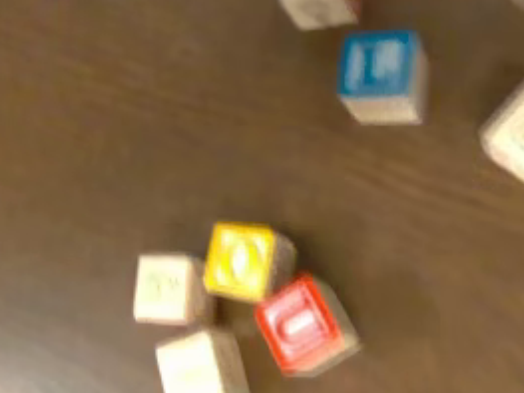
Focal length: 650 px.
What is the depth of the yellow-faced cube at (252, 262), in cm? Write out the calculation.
True span ≈ 4.0 cm
Edges: (208, 254), (292, 271)
Span in pixels = √((292 - 208)² + (271 - 254)²) = 86 px
Distance from the camera = focal length × true span / span in pixels = 650 × 4.0 / 86 = 30.2 cm
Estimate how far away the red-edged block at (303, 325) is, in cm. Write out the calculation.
True span ≈ 3.9 cm
Edges: (282, 290), (327, 365)
Span in pixels = √((327 - 282)² + (365 - 290)²) = 87 px
Distance from the camera = focal length × true span / span in pixels = 650 × 3.9 / 87 = 29.1 cm
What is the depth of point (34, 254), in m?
0.397
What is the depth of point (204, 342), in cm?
29.7
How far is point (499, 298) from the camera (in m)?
0.272
